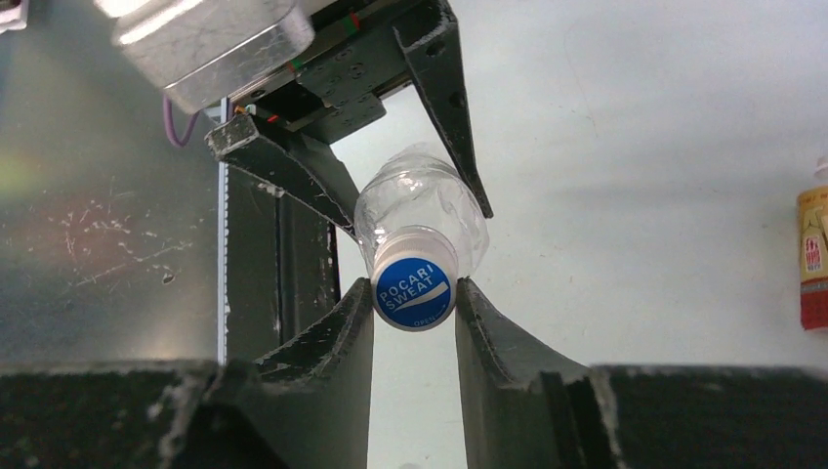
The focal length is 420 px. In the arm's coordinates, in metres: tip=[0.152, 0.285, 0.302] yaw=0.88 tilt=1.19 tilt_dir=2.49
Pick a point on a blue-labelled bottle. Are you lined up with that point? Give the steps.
Blue-labelled bottle: at (406, 238)
Where the gripper would land, going straight down: (415, 285)
Error right in the picture ≈ -0.002 m
Error up in the picture ≈ 0.014 m
Picture right, in the arm's axes = (cos(yaw), sin(yaw)) = (cos(0.88), sin(0.88)) = (0.637, 0.771)
Picture up, in the arm's axes = (-sin(yaw), cos(yaw)) = (-0.771, 0.637)
Move = error right × picture right + error up × picture up = -0.002 × (0.637, 0.771) + 0.014 × (-0.771, 0.637) = (-0.012, 0.007) m
Target = tip + move = (0.152, 0.285) + (-0.012, 0.007) = (0.140, 0.292) m
Length of the move = √((-0.012)² + 0.007²) = 0.014 m
Lined up (within 0.02 m)? 0.014 < 0.02, so yes
